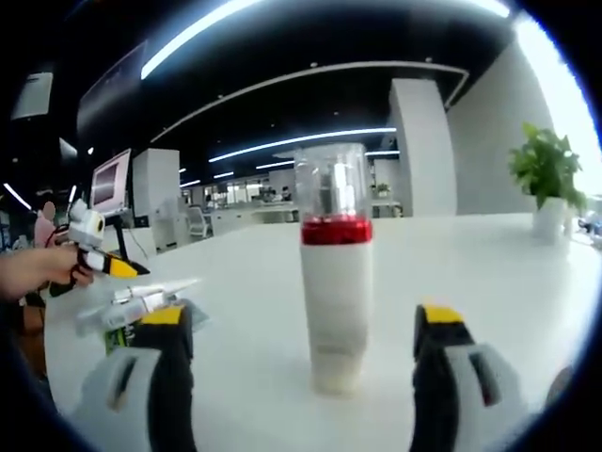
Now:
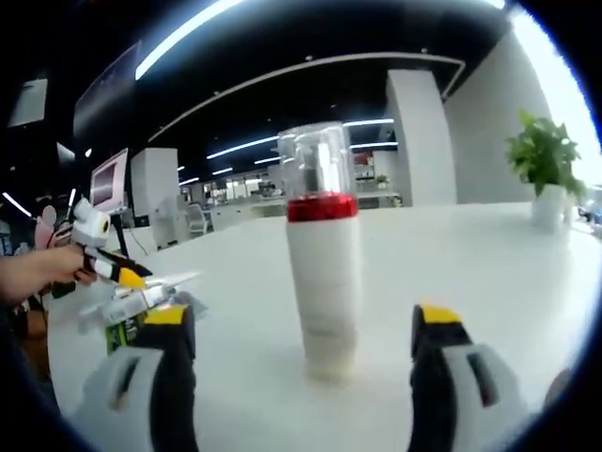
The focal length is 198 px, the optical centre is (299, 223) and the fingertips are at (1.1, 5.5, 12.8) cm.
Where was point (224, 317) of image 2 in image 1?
[224, 326]
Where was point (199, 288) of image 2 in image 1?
[200, 295]
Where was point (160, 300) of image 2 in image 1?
[160, 307]
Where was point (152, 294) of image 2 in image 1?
[153, 301]
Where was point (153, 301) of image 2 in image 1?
[154, 308]
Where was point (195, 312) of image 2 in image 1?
[194, 317]
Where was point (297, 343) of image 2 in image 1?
[303, 356]
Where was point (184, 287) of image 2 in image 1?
[185, 294]
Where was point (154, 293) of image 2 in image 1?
[155, 300]
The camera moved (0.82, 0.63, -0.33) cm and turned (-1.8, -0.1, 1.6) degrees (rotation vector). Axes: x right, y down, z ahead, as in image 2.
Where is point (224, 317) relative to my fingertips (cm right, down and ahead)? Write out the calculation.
Same point in image 1: (224, 326)
Lens distortion: too large to triangulate
Depth ≈ 21.1 cm
Right of the camera ≈ -9.3 cm
Down from the camera ≈ 11.6 cm
Offset = (right, down, depth) - fingertips = (-9.3, 11.6, 21.1) - (1.1, 5.5, 12.8) = (-10.4, 6.1, 8.3) cm
Between the fingers? no
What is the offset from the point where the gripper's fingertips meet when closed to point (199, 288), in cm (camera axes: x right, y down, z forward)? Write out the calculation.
Same point in image 1: (200, 295)
Lens distortion: too large to triangulate
Depth ≈ 29.3 cm
Right of the camera ≈ -17.0 cm
Down from the camera ≈ 11.0 cm
Offset = (right, down, depth) - fingertips = (-17.0, 11.0, 29.3) - (1.1, 5.5, 12.8) = (-18.1, 5.5, 16.5) cm
Between the fingers? no
